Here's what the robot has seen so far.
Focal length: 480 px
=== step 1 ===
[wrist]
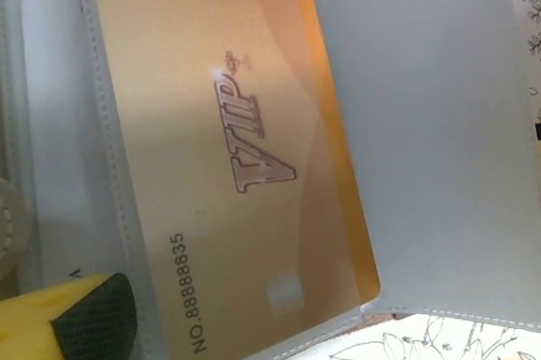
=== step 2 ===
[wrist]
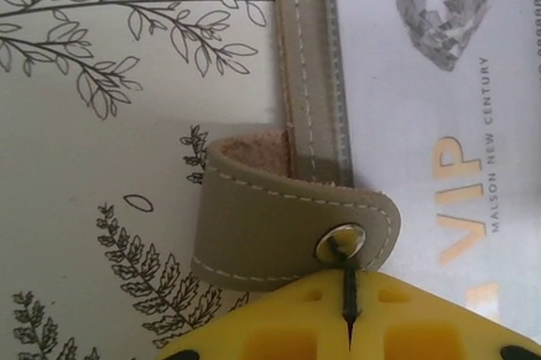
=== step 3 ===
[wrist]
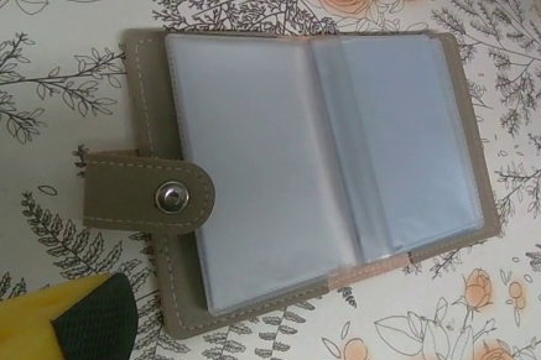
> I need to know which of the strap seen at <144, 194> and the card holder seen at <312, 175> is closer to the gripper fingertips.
the strap
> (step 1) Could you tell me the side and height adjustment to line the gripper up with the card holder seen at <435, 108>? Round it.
1 inch right and 1 inch up
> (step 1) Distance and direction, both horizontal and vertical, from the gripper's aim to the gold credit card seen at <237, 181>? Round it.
1 inch left and 0 inches up
